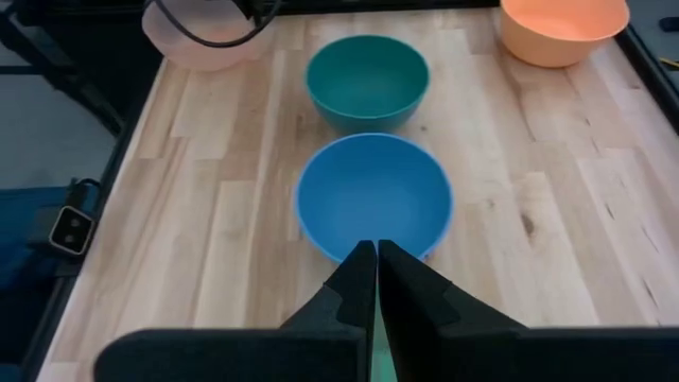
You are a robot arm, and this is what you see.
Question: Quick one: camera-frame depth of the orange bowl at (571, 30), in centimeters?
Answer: That's 53.9 cm.

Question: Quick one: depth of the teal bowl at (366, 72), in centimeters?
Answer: That's 47.6 cm.

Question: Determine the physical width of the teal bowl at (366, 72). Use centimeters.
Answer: Something like 14.7 cm.

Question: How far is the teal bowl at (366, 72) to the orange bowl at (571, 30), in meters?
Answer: Roughly 0.347 m.

